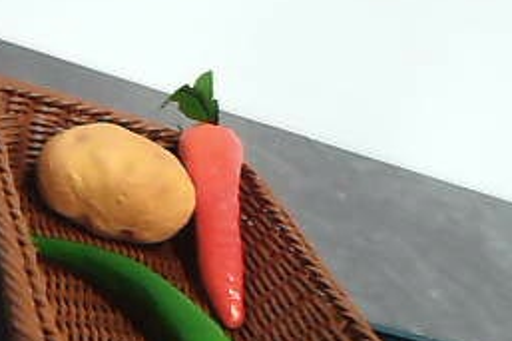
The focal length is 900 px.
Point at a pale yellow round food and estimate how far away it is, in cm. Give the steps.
Pixel: (108, 180)
Edge pixels: (44, 147), (188, 219)
Apparent size = √((188 − 44)² + (219 − 147)²) = 161 px
True size ≈ 9.0 cm
Depth = focal length × true size ÷ apparent size = 900 × 9.0 ÷ 161 = 50.3 cm
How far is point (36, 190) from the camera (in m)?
0.528
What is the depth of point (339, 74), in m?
0.900
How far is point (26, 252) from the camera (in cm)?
36.9
